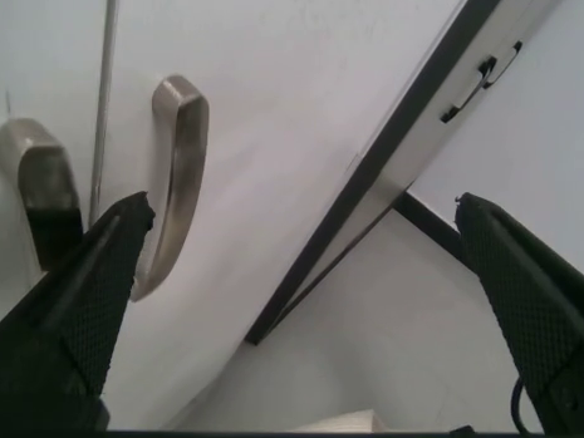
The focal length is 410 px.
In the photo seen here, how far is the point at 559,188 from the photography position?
3.268 ft

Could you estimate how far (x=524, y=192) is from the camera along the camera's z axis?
1.039 m

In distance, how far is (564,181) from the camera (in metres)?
0.984

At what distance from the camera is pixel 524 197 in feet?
3.424

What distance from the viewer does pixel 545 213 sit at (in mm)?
1038
